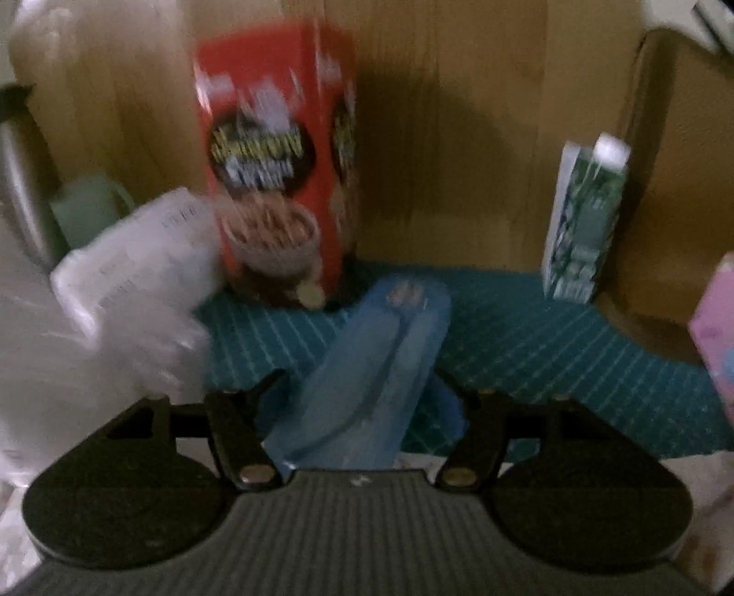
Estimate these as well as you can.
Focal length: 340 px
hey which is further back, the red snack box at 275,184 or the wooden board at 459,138 I think the wooden board.
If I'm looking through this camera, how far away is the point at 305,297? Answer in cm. Roughly 21.4 cm.
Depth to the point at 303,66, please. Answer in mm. The camera is 129 mm from the point at 303,66.
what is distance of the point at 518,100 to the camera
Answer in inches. Roughly 7.8 in.
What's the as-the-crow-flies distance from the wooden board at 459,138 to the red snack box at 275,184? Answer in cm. Looks like 14.5 cm.
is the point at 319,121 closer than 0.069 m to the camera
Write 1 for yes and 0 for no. 0
